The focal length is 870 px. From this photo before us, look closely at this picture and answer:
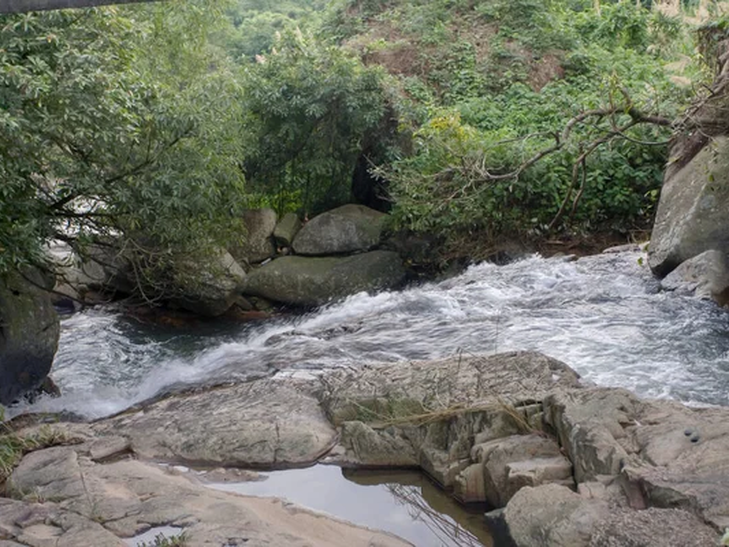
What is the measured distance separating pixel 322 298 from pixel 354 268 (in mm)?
698

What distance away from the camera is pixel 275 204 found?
14.7 m

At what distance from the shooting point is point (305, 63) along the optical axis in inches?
532

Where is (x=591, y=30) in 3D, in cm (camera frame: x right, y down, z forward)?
(499, -534, 1923)

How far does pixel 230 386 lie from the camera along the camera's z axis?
8450 millimetres

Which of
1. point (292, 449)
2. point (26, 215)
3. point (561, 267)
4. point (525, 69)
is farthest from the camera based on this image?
point (525, 69)

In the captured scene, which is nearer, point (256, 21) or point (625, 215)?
point (625, 215)

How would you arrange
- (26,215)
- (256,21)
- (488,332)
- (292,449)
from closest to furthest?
(292,449) < (26,215) < (488,332) < (256,21)

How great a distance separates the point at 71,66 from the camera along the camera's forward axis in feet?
24.0

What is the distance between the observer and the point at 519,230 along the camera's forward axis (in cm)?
1325

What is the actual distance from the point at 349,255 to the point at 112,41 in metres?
6.37

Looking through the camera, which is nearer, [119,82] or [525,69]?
[119,82]

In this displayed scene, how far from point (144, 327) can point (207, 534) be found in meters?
7.80

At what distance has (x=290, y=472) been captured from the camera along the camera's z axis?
610cm

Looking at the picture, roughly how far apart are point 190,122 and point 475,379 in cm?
397

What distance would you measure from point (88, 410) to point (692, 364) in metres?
5.68

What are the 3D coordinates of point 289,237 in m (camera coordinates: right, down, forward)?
(-1.20, -0.58, 13.93)

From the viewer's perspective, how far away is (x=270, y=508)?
5.29m

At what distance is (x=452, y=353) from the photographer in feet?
28.7

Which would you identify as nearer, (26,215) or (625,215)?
(26,215)

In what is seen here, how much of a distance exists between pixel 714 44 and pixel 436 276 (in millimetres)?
5028

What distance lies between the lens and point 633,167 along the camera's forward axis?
44.7ft

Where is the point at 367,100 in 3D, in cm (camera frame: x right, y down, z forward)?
(4, -271, 1369)
